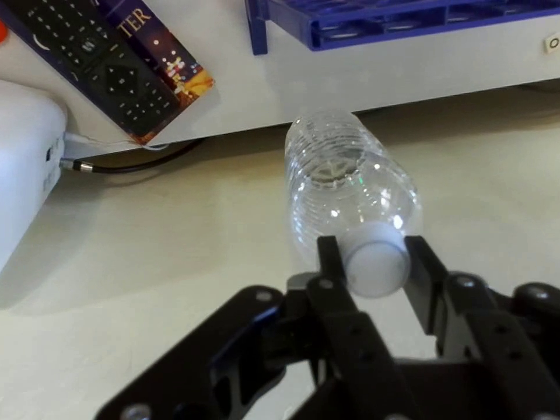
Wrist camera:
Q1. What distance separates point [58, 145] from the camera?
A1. Approx. 43.1 cm

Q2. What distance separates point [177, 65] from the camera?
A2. Approx. 43.1 cm

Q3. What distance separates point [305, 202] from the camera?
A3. Approx. 20.4 cm

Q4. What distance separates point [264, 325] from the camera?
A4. Approx. 11.1 cm

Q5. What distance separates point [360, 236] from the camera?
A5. Approx. 16.0 cm

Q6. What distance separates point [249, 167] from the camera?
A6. Approx. 54.7 cm

